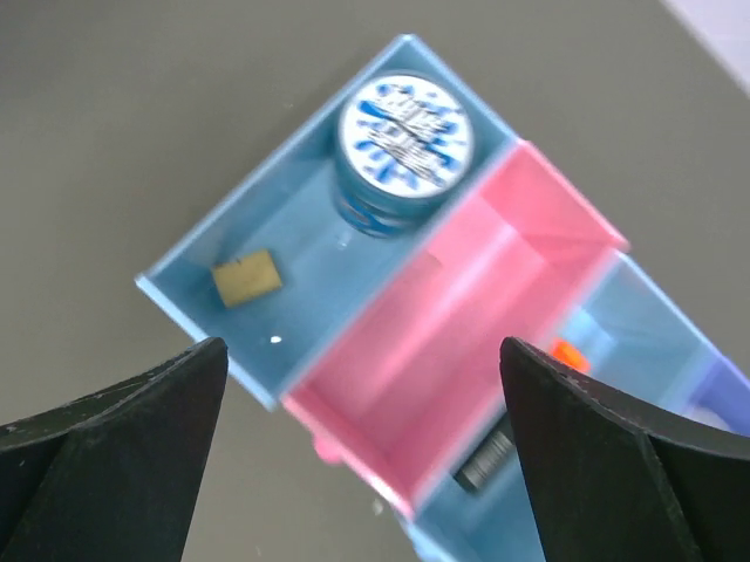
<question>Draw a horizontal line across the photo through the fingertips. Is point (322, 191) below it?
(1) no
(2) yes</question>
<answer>(1)</answer>
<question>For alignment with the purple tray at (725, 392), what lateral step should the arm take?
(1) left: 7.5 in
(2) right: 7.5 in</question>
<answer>(2)</answer>
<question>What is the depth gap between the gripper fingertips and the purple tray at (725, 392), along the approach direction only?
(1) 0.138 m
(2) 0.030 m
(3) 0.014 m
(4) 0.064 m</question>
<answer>(2)</answer>
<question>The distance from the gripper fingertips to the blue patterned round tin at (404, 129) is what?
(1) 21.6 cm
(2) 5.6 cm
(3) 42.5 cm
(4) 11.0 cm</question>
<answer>(4)</answer>
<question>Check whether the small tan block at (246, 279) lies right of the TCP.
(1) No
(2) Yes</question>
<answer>(1)</answer>
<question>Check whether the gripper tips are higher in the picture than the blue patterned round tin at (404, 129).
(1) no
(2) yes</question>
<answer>(1)</answer>
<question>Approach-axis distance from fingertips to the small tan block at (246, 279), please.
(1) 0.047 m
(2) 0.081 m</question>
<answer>(2)</answer>
